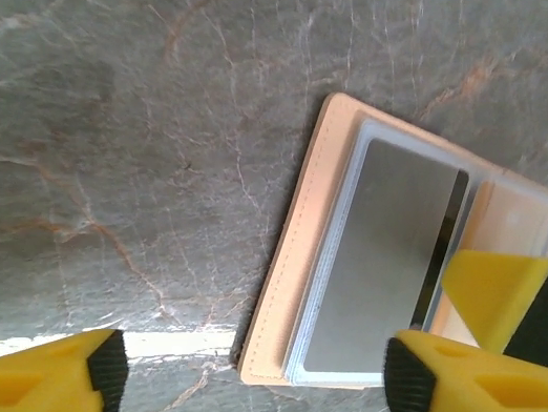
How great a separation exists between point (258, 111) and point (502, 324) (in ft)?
0.323

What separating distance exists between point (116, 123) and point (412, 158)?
4.10 inches

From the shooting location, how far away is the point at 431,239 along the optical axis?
166mm

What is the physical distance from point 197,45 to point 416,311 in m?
0.131

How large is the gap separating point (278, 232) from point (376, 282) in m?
0.044

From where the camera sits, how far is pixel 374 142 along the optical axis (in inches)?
5.72

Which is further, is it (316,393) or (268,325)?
(316,393)

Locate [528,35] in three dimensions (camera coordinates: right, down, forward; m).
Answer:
(0.108, -0.073, 0.179)

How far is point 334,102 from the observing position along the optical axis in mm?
137

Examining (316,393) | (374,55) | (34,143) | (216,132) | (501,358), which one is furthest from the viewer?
(316,393)

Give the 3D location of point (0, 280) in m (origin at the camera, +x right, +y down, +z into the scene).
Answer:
(-0.073, 0.020, 0.106)

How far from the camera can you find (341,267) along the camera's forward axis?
14.9 cm

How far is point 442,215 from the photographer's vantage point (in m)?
0.166

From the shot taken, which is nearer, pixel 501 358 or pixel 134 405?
pixel 501 358

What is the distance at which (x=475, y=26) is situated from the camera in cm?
16.4

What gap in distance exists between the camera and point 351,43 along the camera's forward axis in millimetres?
139

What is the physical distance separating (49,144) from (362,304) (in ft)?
0.387

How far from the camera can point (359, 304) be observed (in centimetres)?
15.6

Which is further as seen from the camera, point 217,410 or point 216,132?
point 217,410

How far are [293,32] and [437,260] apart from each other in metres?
0.105

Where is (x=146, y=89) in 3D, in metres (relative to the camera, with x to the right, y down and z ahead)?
(-0.035, -0.032, 0.112)

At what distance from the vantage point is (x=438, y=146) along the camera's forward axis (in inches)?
6.43

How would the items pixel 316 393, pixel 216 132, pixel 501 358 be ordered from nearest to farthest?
pixel 501 358
pixel 216 132
pixel 316 393
